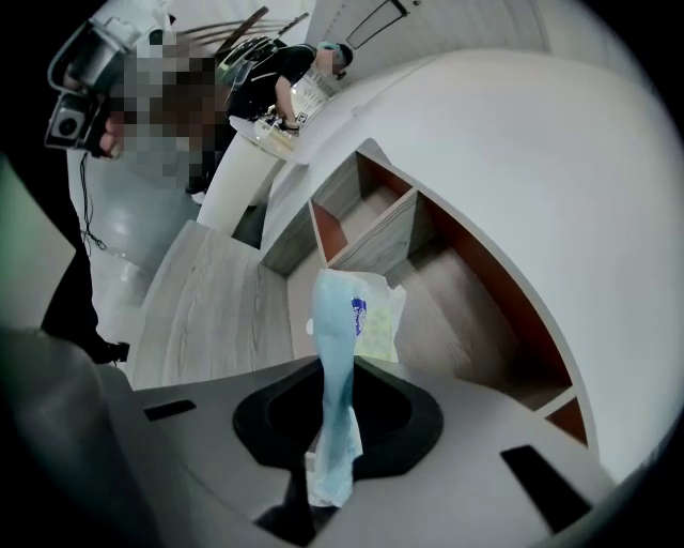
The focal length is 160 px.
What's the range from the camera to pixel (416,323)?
Approximately 27.6 centimetres.

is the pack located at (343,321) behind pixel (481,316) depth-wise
No.

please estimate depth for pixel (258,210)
Approximately 125.0 centimetres.

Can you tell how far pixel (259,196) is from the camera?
Approximately 121.6 centimetres.

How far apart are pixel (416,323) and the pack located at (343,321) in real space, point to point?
Approximately 23.3 centimetres.

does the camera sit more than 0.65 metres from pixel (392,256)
No.

